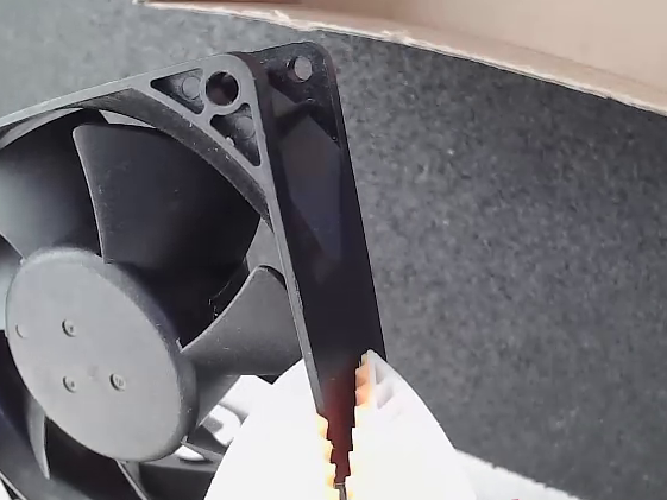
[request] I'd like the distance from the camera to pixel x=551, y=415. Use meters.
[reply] ~0.256 m
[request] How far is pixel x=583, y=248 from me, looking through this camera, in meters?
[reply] ~0.232 m
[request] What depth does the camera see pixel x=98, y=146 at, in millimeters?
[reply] ~132 mm
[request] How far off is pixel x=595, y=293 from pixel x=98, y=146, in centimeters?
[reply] ~18.6 cm
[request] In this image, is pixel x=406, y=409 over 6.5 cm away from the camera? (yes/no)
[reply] yes
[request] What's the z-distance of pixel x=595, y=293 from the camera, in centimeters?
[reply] ~23.4 cm
